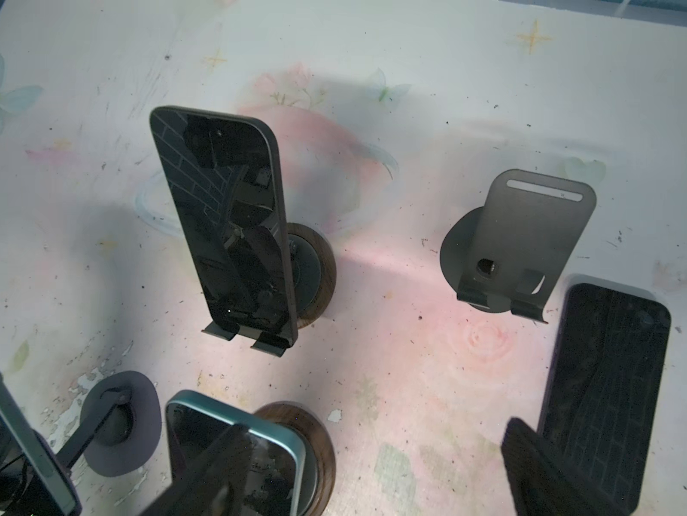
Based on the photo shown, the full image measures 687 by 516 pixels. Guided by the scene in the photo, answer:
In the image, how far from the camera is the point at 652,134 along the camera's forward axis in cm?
23.2

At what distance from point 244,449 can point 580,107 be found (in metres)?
0.347

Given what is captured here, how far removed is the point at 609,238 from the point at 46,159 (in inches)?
23.02

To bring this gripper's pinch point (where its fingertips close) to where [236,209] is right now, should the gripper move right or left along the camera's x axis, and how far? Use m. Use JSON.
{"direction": "left", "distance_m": 0.069}

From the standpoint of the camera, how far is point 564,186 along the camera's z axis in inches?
6.07

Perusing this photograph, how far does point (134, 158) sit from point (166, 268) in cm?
12.8

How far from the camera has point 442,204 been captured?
0.853ft

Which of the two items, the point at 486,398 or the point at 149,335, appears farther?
the point at 149,335

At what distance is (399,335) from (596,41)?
1.043 feet

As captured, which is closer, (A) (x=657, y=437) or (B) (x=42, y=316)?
(A) (x=657, y=437)

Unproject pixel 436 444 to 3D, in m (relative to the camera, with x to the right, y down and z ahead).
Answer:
(0.075, 0.140, 0.222)

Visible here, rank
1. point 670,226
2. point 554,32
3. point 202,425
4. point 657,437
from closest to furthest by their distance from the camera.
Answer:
point 202,425 < point 657,437 < point 670,226 < point 554,32

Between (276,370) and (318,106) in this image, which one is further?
(318,106)

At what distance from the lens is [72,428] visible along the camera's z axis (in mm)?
297

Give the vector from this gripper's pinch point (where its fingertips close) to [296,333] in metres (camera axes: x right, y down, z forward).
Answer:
(-0.041, -0.002, 0.124)

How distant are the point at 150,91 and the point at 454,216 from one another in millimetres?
362

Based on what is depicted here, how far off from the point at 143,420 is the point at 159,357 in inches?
2.10

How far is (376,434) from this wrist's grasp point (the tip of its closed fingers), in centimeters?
16.6

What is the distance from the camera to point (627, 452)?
18.7 centimetres

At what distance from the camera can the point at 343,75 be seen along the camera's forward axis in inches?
12.19

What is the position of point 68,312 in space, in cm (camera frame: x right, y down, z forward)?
(-27.8, 5.3, 32.4)

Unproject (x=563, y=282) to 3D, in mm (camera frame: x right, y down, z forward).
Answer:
(184, 19, 225)

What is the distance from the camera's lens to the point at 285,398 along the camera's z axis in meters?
0.257

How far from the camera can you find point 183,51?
1.183ft

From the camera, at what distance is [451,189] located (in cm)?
26.1

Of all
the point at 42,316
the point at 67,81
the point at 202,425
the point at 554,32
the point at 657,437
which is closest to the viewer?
the point at 202,425

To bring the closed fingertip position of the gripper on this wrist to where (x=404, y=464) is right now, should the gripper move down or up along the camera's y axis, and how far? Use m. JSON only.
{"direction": "down", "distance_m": 0.102}
